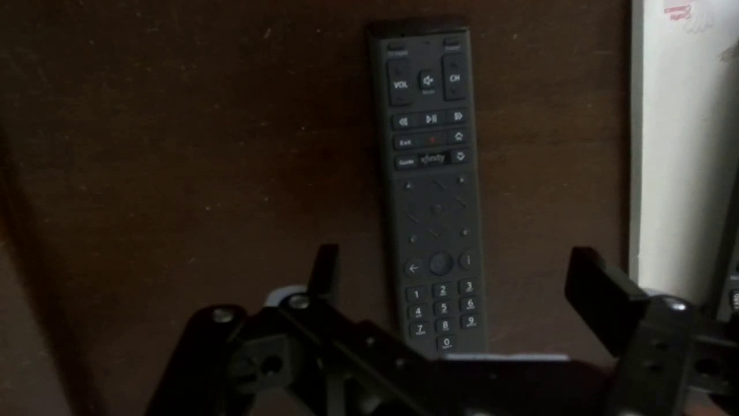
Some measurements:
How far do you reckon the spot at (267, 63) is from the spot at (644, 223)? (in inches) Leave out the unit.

8.5

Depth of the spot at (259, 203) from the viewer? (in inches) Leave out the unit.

8.1

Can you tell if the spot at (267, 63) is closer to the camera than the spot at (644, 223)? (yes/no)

yes

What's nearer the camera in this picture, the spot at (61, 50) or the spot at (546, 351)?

spot at (61, 50)

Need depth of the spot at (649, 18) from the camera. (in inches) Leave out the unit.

8.0

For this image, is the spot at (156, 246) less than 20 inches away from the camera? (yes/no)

yes

